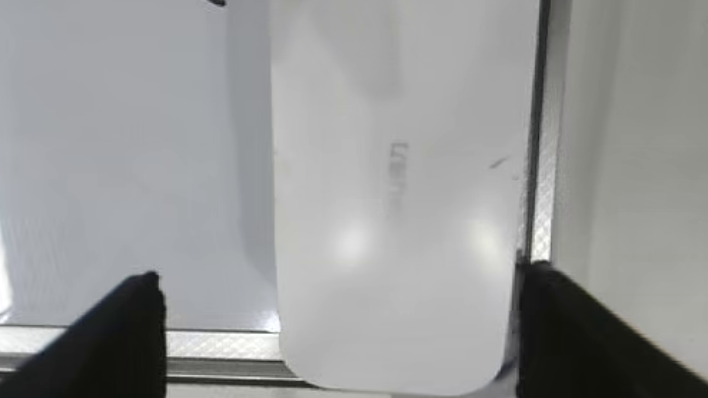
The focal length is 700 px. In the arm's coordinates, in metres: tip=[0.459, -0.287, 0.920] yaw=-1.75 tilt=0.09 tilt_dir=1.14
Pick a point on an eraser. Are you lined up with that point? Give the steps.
Eraser: pixel (399, 139)
Where the gripper would land: (354, 187)
Gap right in the image ≈ 0.010 m
Gap up in the image ≈ 0.013 m
Image right, in the arm's axes = (cos(yaw), sin(yaw)) = (cos(-1.75), sin(-1.75)) = (-0.178, -0.984)
Image up, in the arm's axes = (-sin(yaw), cos(yaw)) = (0.984, -0.178)
Move = gap right × image right + gap up × image up = 0.010 × (-0.178, -0.984) + 0.013 × (0.984, -0.178) = (0.011, -0.012) m
Goal = tip + move = (0.459, -0.287) + (0.011, -0.012) = (0.470, -0.299) m
Distance to move = √(0.011² + (-0.012)²) = 0.016 m
Lined up (within 0.02 m)? 0.016 < 0.02, so yes
